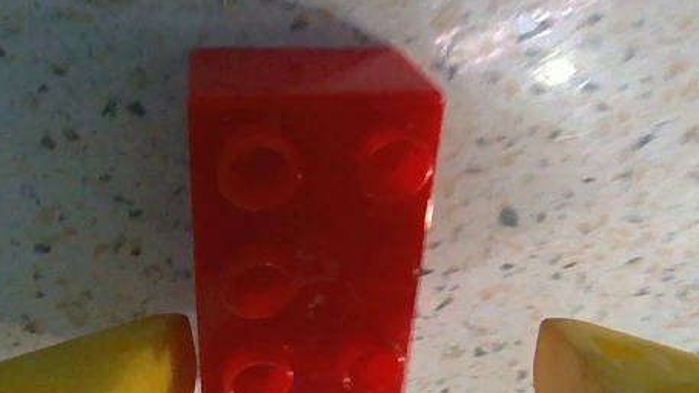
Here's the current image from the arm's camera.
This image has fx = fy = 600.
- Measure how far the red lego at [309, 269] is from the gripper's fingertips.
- 0.022 m
